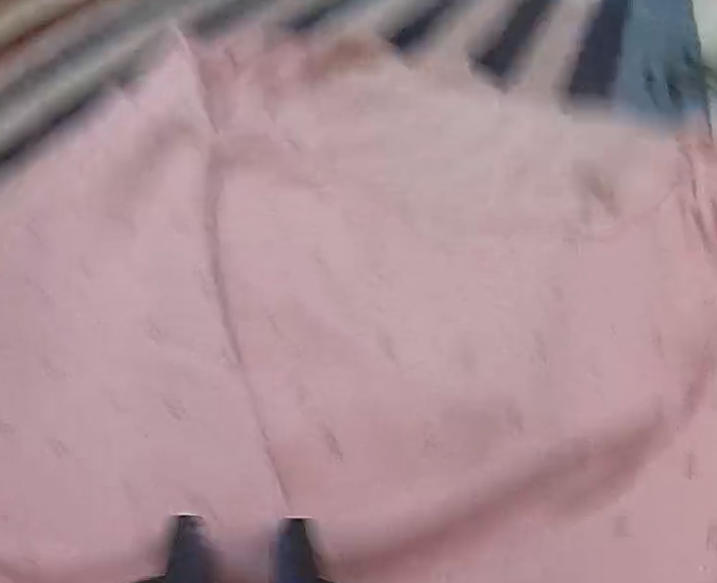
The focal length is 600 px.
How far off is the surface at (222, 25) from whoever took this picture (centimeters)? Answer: I'd estimate 41.3 centimeters.
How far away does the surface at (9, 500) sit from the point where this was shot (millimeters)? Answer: Close to 136 millimeters.
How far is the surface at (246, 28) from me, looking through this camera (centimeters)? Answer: I'd estimate 40.9 centimeters.
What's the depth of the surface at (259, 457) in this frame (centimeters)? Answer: Around 15.1 centimeters.
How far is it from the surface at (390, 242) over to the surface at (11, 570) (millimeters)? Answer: The distance is about 170 millimeters.
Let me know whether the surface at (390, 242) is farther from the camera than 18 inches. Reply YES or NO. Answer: NO.
